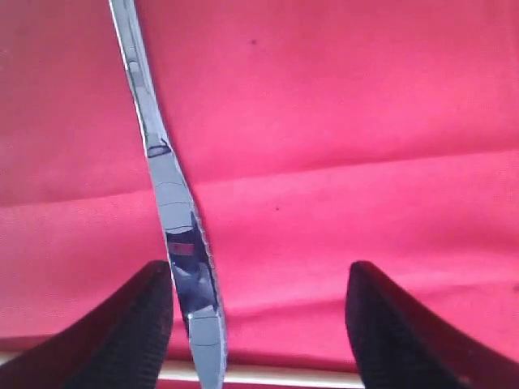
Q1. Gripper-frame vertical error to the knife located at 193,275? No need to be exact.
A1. 2 centimeters down

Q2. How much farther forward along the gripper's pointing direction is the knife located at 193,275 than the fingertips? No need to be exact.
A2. 4 centimeters

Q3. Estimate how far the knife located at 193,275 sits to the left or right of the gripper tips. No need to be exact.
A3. 3 centimeters left

